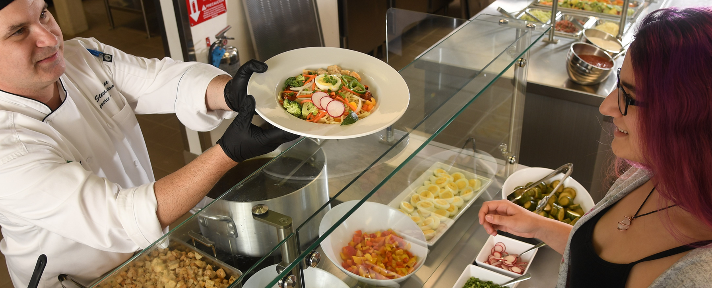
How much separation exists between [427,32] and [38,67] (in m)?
2.77

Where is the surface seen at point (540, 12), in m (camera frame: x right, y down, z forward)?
(1.47, -1.05, 3.91)

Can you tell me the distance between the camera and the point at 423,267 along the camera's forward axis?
148 centimetres

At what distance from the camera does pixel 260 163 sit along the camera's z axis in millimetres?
1476

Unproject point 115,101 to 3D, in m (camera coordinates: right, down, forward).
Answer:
(-0.82, -0.14, 1.68)

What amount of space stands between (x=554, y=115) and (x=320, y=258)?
7.49ft

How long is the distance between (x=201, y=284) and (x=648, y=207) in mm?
1061

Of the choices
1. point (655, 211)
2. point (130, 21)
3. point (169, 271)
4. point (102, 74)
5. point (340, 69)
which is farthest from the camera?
point (130, 21)

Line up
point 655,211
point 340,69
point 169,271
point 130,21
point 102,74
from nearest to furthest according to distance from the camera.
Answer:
1. point 169,271
2. point 655,211
3. point 340,69
4. point 102,74
5. point 130,21

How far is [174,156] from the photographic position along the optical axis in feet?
12.9

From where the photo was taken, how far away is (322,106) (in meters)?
1.21

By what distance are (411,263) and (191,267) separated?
2.18 ft

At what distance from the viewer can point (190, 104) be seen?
1.65 m

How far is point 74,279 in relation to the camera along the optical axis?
4.43ft

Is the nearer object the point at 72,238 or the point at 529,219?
the point at 72,238

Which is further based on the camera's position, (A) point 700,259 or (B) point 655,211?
(B) point 655,211

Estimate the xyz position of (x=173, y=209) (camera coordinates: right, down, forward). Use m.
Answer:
(-0.46, 0.16, 1.25)

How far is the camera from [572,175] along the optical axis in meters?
3.11

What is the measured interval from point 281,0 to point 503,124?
2.43 metres

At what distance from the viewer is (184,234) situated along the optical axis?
96cm

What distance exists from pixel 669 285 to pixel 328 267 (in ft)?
2.43

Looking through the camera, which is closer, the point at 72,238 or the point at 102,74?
the point at 72,238

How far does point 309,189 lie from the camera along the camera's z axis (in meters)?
1.03
